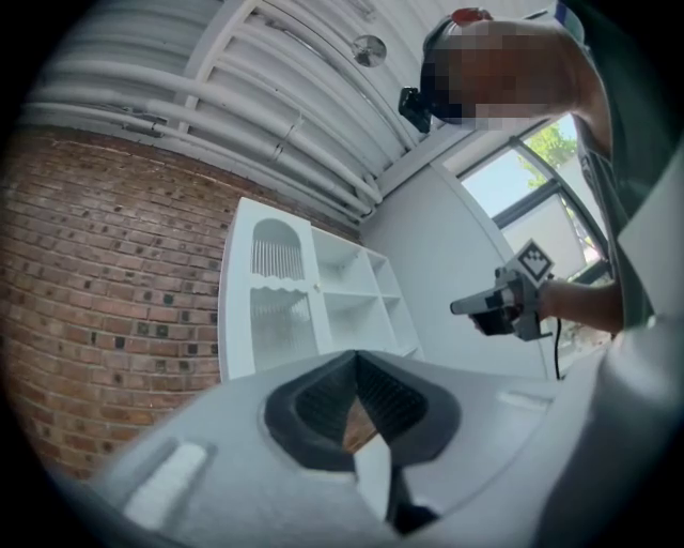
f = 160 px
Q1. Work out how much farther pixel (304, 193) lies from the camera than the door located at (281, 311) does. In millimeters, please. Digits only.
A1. 705

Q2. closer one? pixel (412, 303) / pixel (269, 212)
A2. pixel (269, 212)

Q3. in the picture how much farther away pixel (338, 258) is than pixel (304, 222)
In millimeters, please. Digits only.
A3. 330

